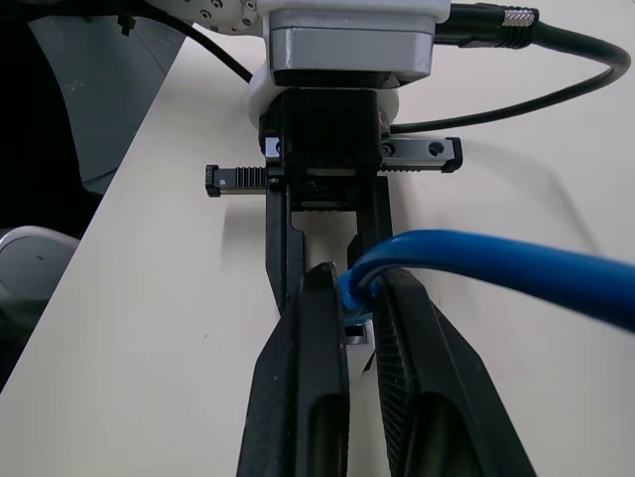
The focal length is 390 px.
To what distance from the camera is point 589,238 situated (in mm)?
196

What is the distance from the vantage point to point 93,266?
0.605ft

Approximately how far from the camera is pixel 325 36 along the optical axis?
9.4cm

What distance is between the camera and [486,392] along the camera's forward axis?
0.201ft

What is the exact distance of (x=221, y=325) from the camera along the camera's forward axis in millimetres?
164

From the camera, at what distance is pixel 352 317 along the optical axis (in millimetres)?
92

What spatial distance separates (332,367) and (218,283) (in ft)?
0.399

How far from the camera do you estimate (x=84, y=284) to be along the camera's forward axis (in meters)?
0.179

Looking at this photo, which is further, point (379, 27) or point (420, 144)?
point (420, 144)

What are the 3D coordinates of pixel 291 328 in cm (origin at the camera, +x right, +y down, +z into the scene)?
(-0.4, 1.7, 7.2)

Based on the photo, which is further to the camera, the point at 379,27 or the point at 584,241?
the point at 584,241

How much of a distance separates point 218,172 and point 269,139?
3.5 centimetres

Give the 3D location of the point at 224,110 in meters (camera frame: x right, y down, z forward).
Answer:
(-0.056, -0.081, 0.249)

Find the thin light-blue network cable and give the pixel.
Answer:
(496, 263)

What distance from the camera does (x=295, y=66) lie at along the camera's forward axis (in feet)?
0.316

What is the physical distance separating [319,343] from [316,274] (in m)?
0.021

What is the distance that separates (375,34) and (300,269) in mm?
77

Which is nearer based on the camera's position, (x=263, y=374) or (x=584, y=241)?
(x=263, y=374)
